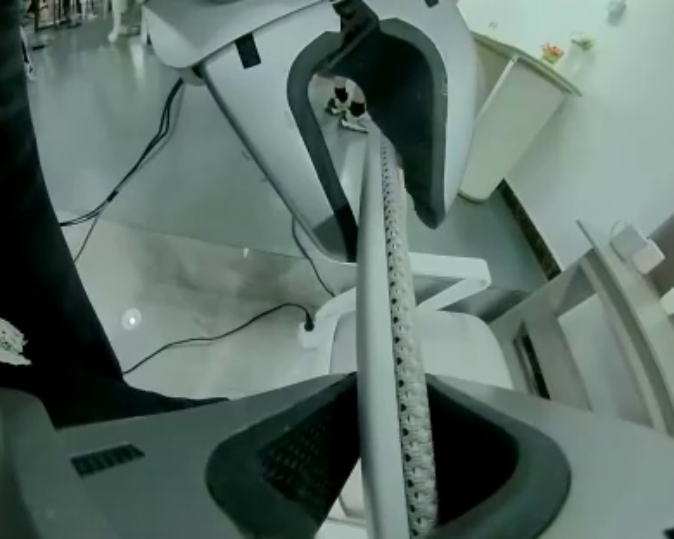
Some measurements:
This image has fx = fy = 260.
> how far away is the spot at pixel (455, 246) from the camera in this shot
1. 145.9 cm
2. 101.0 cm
2
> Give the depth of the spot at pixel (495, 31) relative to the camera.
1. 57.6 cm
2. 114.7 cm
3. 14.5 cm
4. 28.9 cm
2
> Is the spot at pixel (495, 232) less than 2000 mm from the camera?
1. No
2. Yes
2
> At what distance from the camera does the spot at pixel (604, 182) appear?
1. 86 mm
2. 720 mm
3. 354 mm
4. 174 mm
2
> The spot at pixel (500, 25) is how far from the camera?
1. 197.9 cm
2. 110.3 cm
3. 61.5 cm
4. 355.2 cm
2
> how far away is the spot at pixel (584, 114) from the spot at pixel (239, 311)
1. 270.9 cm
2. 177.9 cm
2
